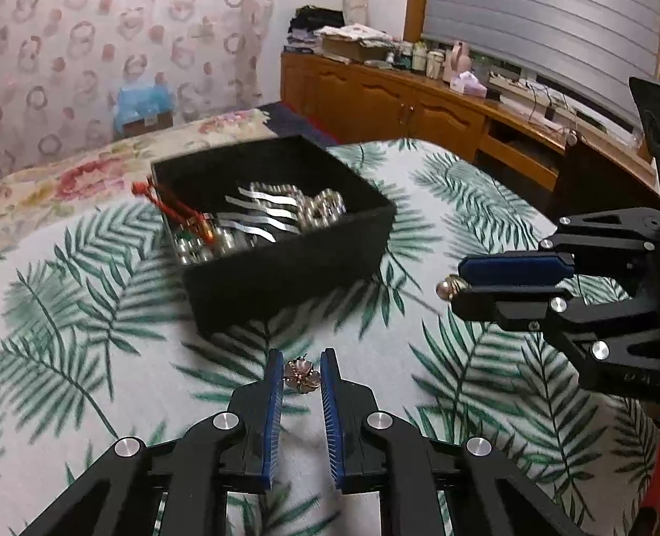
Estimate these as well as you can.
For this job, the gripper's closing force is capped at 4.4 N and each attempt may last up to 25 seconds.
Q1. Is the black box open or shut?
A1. Open at the top

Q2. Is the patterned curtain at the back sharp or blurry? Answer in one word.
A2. Blurry

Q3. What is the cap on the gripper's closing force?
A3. The closing force is capped at 4.4 N.

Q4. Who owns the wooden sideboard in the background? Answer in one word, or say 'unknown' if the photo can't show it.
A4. Unknown

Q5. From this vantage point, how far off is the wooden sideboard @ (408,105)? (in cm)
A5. 134.4

